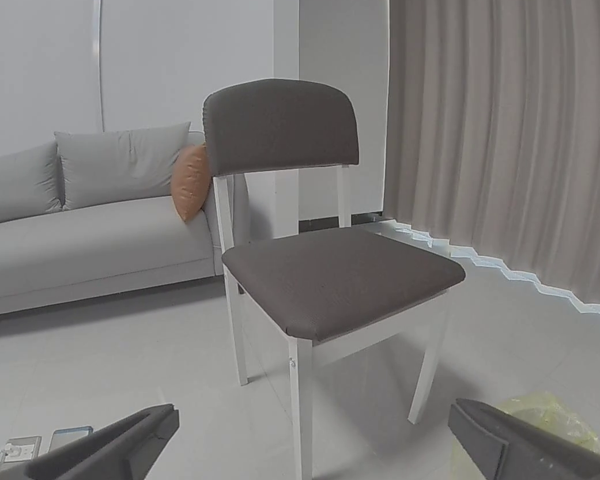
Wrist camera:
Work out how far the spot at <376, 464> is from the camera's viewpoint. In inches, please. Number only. 22.0
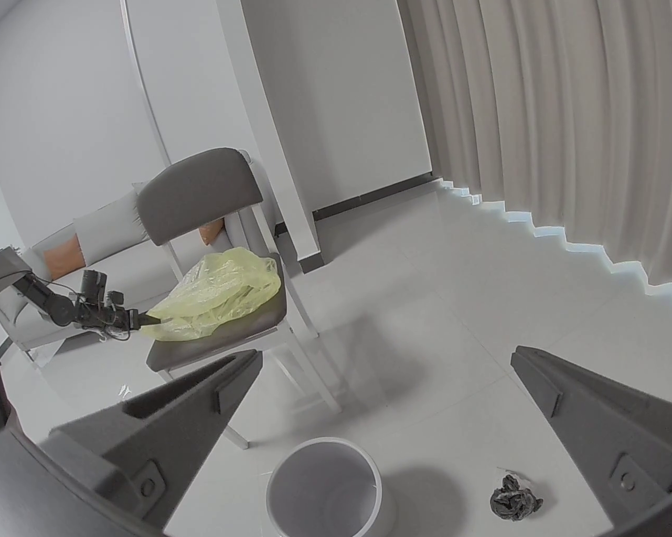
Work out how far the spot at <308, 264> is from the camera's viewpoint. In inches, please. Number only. 62.7
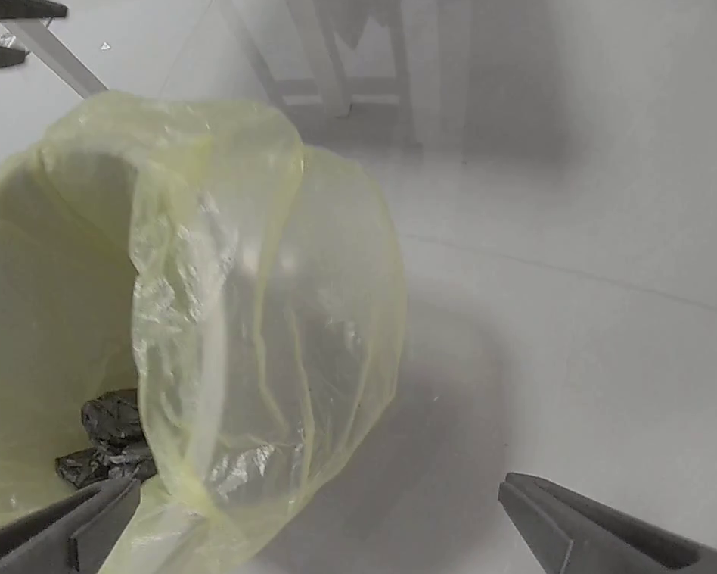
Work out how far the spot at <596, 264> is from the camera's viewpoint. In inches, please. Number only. 13.2
